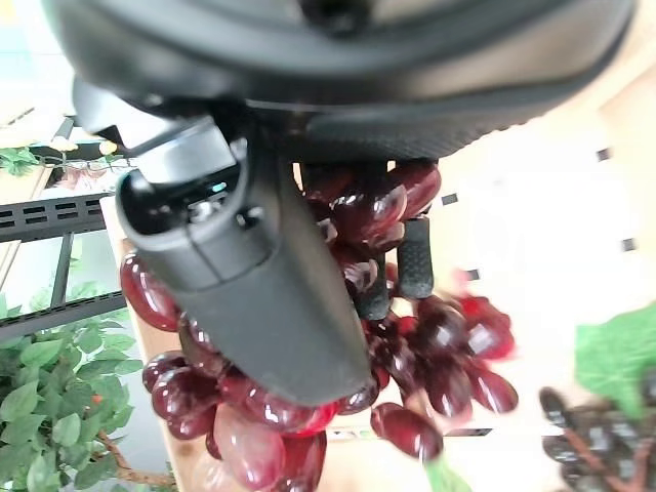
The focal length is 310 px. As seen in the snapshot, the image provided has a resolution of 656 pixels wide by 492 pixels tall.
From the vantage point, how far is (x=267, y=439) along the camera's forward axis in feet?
0.31

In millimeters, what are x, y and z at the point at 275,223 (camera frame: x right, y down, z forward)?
(-9, -5, 53)

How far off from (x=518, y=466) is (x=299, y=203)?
0.923ft

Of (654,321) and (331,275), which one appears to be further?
(654,321)

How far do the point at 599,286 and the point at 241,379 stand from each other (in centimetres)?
22.5

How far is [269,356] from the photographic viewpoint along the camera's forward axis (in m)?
0.07

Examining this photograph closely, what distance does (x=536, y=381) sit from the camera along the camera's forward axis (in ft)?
0.72

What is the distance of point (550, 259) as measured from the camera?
20.4cm

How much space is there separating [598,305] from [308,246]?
0.23 m

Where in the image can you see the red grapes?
(451, 354)

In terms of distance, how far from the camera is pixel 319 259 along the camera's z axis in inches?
2.51

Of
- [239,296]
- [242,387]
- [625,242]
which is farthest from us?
[625,242]

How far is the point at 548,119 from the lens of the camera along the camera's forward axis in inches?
7.41

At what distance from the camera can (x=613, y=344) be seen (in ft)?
0.65

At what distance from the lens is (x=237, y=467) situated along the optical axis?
91mm

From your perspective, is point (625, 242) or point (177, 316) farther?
point (625, 242)

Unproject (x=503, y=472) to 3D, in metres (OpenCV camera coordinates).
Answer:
(0.135, 0.165, 0.235)

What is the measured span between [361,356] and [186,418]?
0.06m
